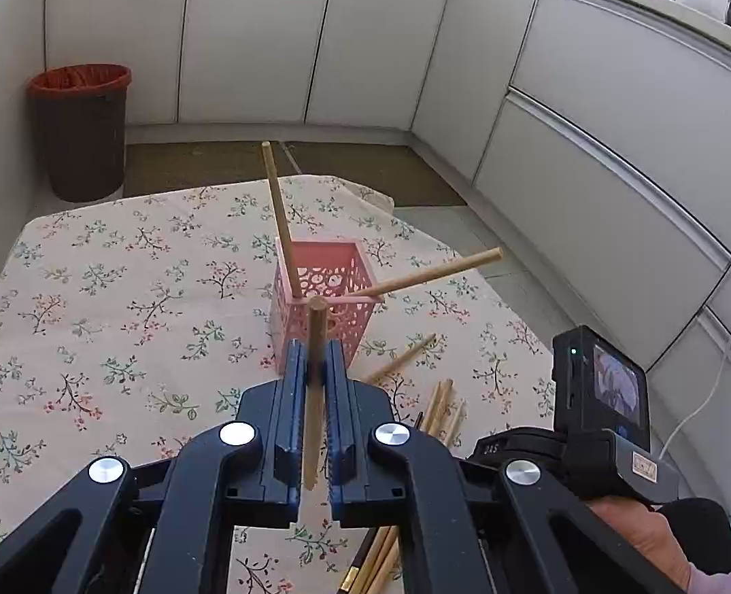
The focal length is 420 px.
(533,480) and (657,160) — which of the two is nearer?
(533,480)

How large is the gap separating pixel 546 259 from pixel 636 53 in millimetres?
546

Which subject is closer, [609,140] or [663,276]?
[663,276]

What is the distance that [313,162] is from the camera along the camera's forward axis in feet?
4.01

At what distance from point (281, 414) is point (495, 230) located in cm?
117.6

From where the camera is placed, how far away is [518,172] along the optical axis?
101.7 centimetres

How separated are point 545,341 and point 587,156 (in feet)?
1.40

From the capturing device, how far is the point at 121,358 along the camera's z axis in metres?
0.32

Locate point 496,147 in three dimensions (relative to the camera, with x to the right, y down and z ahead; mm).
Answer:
(370, -400, 1065)

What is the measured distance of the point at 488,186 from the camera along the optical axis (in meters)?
1.13

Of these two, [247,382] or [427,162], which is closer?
[247,382]

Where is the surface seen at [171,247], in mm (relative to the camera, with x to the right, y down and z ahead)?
(-218, -53, 436)

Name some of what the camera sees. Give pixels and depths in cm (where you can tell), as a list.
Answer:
- red liner (81, 77): 76.4 cm
- pink perforated holder (324, 308)
- wooden chopstick (314, 404)
- floral tablecloth (113, 308): 35.9 cm

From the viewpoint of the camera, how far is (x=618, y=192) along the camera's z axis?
0.76m

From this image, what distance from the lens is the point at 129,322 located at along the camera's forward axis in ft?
1.16

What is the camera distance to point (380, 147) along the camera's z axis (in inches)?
55.84

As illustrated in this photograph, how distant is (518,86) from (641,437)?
995mm

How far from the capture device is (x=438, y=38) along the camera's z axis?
1163 millimetres
